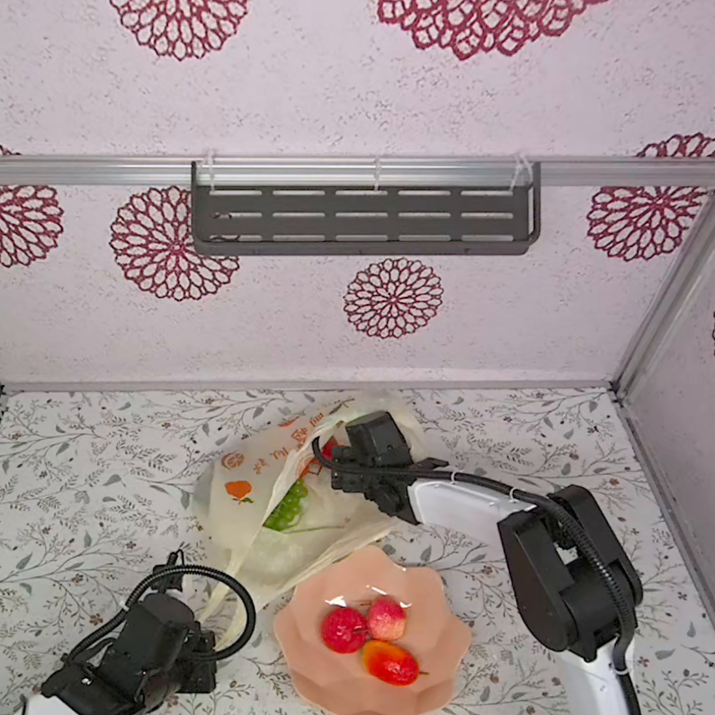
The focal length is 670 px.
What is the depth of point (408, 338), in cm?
122.2
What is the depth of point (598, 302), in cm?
114.7
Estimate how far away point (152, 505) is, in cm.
107.2
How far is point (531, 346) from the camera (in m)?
1.231
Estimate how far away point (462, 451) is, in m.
1.147
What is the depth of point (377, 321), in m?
1.187
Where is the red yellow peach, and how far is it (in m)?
(388, 619), 0.885 m
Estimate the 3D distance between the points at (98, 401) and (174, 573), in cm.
63.3
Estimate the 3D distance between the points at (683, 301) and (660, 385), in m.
0.169
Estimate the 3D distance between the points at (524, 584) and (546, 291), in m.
0.698
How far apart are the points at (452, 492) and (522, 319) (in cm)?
59.2
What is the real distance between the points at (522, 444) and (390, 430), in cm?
41.7
